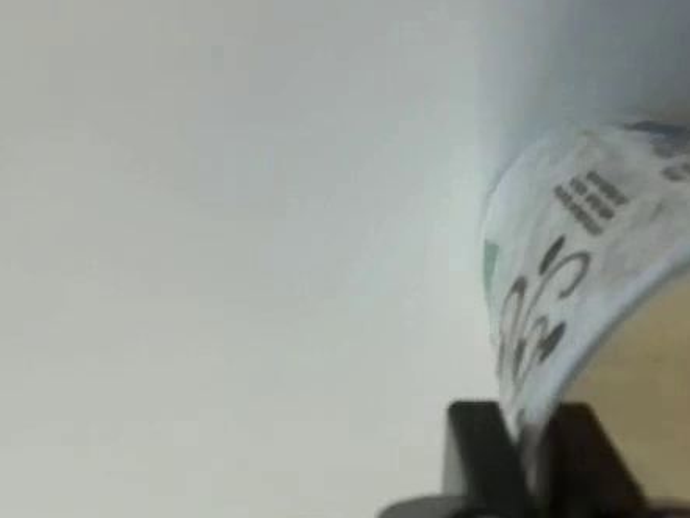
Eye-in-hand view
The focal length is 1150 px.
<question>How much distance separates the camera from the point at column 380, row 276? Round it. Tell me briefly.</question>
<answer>From the lens, the point at column 380, row 276 is about 28 cm away.</answer>
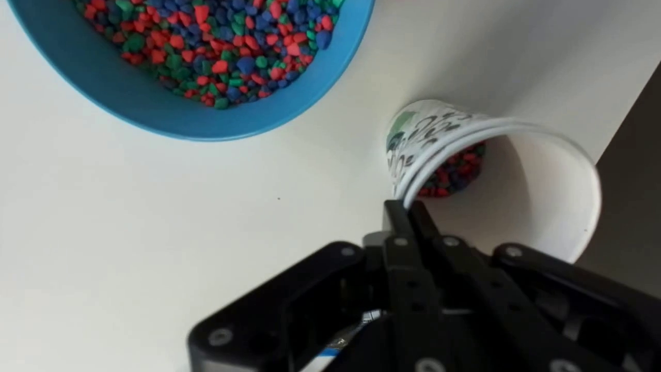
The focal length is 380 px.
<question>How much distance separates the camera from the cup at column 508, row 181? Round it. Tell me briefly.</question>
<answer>From the lens, the cup at column 508, row 181 is about 22 cm away.</answer>
